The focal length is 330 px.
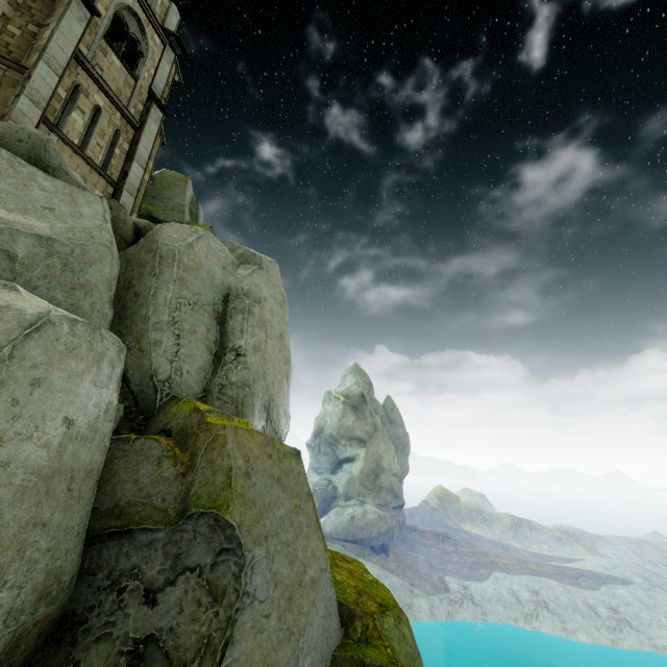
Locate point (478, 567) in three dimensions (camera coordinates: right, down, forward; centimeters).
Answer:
(1907, 3069, 4375)

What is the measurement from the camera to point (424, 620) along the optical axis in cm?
3497

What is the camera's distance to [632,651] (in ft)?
105

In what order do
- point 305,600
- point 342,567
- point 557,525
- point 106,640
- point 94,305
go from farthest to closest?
point 557,525
point 342,567
point 94,305
point 305,600
point 106,640

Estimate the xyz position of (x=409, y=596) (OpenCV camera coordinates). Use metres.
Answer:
(8.45, 29.42, 37.28)

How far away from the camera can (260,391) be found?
1274 centimetres

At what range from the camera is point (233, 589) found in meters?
6.29

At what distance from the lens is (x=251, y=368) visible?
12547 mm

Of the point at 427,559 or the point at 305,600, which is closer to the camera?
the point at 305,600

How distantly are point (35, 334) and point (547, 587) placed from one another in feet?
179

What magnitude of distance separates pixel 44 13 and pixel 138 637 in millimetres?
19611

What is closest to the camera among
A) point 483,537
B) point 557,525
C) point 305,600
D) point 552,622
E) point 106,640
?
point 106,640

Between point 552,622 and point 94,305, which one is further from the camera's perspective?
point 552,622

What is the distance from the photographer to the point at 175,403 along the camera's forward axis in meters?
9.37

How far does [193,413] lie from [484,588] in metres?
47.3

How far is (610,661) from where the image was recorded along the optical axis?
31.0 m

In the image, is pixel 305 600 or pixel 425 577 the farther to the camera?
pixel 425 577

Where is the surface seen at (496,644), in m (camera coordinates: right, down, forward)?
(16.29, 31.07, 33.31)

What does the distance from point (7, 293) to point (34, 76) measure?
11032 millimetres

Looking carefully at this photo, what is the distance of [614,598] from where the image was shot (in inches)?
1500

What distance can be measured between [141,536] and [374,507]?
46.7 metres

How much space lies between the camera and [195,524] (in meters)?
6.51

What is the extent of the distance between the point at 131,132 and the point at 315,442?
53.4 metres
